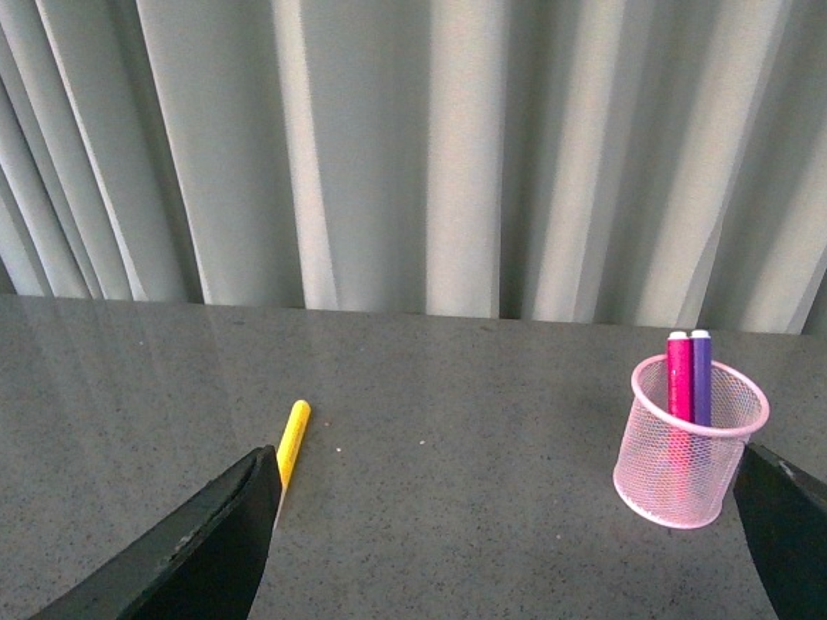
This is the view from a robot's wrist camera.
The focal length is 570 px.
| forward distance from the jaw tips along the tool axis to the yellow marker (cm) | 26.2 |
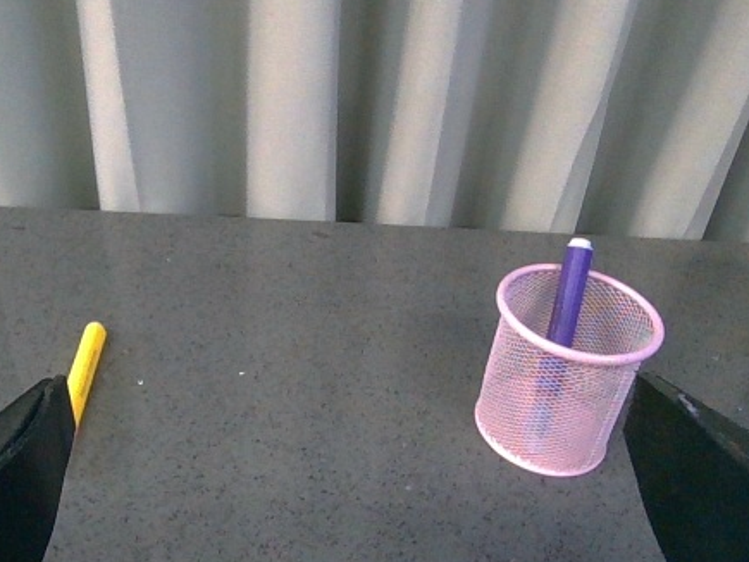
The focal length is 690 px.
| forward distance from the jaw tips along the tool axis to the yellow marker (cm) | 27.8 |
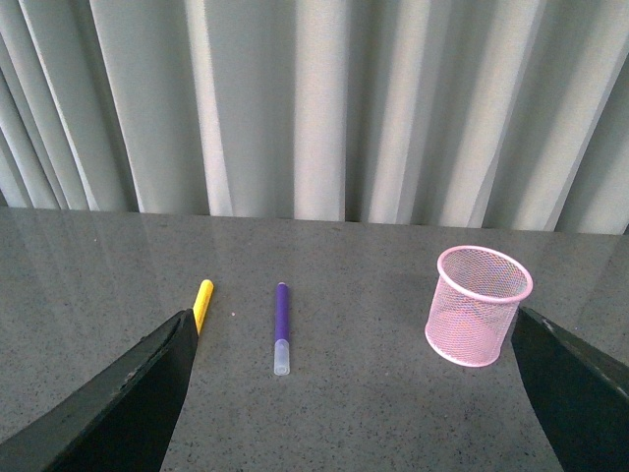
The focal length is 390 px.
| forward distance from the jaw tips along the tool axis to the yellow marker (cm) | 28.7 |
